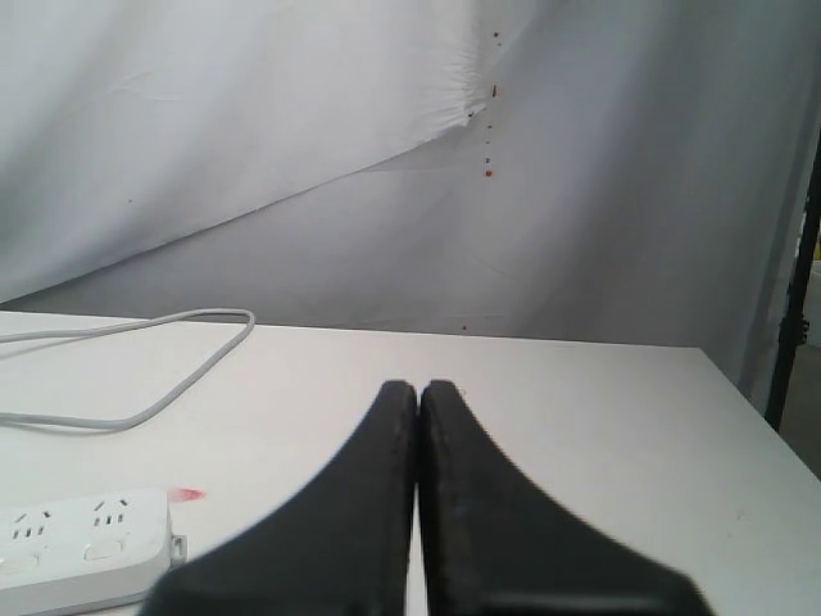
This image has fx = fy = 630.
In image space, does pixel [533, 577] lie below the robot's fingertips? Yes.
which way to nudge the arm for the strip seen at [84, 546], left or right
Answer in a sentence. To reach the strip seen at [84, 546], the hand has to go left.
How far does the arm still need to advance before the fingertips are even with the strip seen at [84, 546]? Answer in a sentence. Along the tool axis, the strip seen at [84, 546] sits beyond the tool tip by 7 in.
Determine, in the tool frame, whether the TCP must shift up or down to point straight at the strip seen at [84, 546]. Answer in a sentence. In the end effector's frame, the vertical direction toward the strip seen at [84, 546] is down.
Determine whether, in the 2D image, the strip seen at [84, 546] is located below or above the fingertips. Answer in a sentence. In the 2D image, the strip seen at [84, 546] is below the fingertips.
